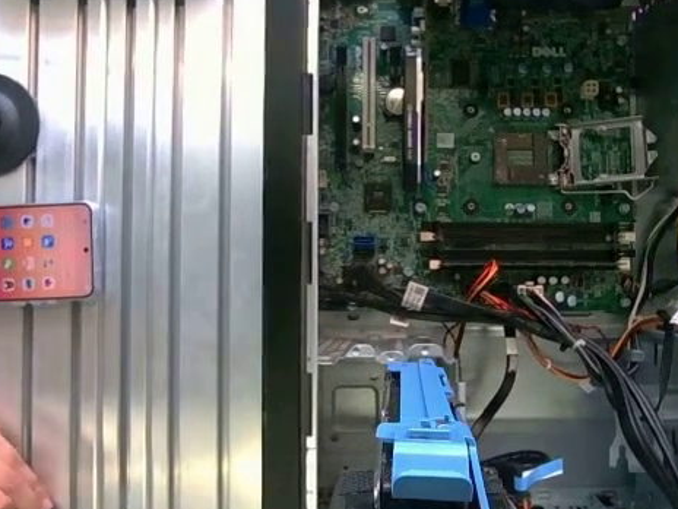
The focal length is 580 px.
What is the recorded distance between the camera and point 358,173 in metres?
0.45

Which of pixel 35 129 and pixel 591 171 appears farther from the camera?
pixel 35 129

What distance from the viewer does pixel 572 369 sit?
443mm

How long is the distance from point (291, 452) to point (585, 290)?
0.27 meters

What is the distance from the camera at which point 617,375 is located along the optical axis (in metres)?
0.35

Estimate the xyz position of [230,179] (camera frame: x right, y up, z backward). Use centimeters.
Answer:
(-8.7, 6.0, -47.6)

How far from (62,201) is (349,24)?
10.63 inches

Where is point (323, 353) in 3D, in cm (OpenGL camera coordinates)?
(-0.8, -5.6, -32.9)

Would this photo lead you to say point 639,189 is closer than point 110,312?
Yes

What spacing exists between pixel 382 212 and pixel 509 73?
0.15 meters

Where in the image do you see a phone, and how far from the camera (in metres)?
(9, 253), 0.479 metres

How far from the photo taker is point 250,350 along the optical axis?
0.47 m

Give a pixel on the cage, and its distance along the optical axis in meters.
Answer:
(348,400), 0.455 meters

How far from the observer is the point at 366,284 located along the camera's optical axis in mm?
393

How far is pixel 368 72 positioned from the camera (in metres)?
0.44

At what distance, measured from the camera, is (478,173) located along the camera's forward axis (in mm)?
442

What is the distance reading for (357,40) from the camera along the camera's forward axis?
45.4 centimetres

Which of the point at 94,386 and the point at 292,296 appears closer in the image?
the point at 292,296

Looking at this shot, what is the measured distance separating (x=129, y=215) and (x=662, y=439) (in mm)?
417
